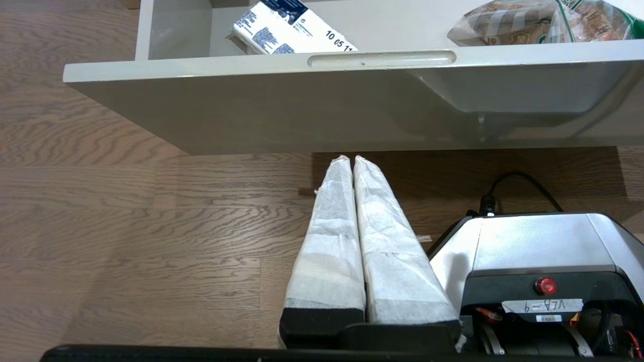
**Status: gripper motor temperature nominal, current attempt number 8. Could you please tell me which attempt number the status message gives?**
Attempt number 8.

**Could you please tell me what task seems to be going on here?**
Possibly opening or closing a drawer.

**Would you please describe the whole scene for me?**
A pale, glossy drawer is open at the top of the view, with a white and blue packet and a clear bag of brownish food inside. Below it is a brown wood floor, with two gripper fingers wrapped in white material reaching up from the bottom. A silver and black machine with a cable sits at the lower right.

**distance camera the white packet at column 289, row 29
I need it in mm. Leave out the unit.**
474

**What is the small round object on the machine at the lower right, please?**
A red button.

